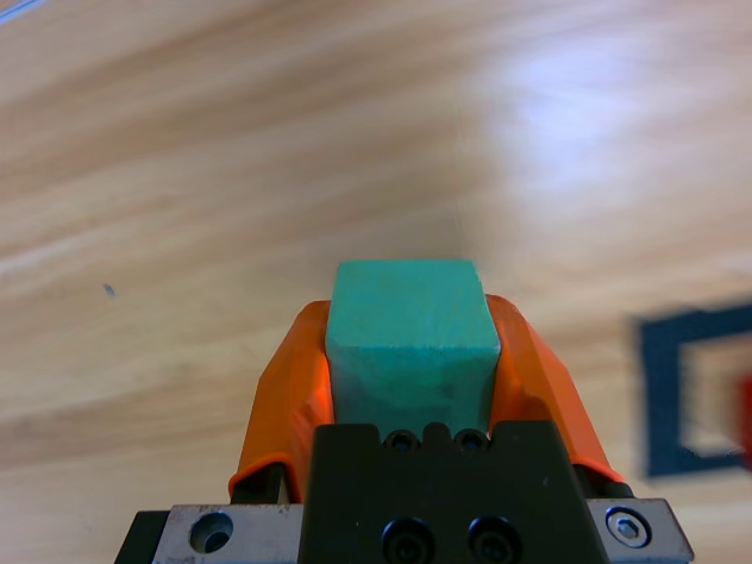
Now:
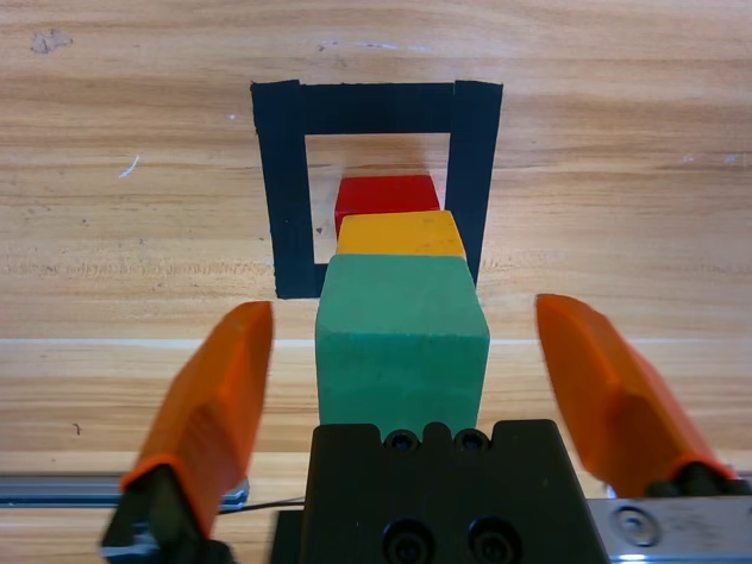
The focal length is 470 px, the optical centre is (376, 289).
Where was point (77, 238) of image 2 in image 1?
hidden
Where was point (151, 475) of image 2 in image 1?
on the gripper
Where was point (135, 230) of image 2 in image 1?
hidden
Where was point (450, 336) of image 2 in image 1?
moved
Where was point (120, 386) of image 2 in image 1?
hidden
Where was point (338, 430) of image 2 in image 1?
on the gripper
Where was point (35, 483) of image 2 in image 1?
out of view
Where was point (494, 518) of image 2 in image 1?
on the gripper
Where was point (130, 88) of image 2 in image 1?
hidden
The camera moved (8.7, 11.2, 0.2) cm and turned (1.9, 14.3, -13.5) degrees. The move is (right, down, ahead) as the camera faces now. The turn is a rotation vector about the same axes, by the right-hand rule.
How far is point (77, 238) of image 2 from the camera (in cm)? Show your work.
Same point in image 1: hidden, so can't triangulate
Estimated depth: about 22.5 cm
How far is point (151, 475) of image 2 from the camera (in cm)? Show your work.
Same point in image 1: it moves with the camera, so can't triangulate
Estimated depth: about 8.1 cm
